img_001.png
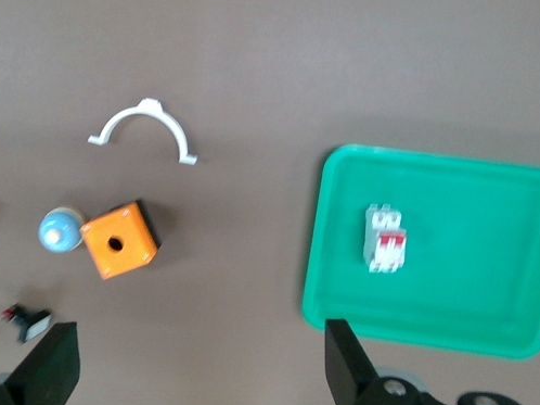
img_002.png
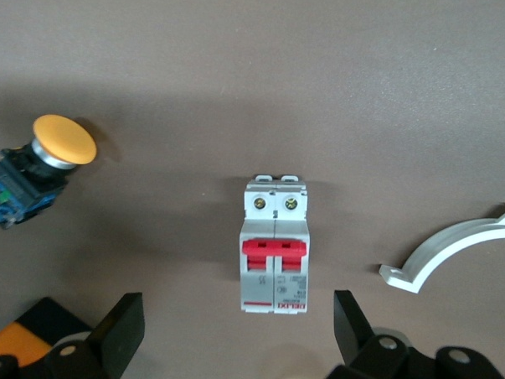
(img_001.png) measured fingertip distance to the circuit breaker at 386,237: 40.8 cm.
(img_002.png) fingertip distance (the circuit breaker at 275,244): 3.3 cm.
